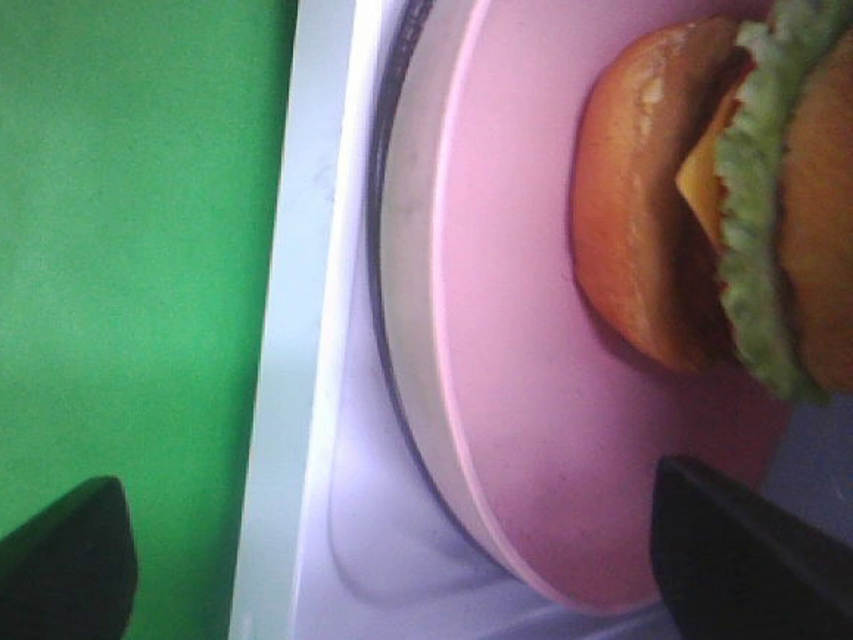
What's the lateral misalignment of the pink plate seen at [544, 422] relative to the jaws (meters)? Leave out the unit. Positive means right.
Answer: 0.052
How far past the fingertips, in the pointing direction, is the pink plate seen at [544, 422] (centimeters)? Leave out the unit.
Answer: 9.8
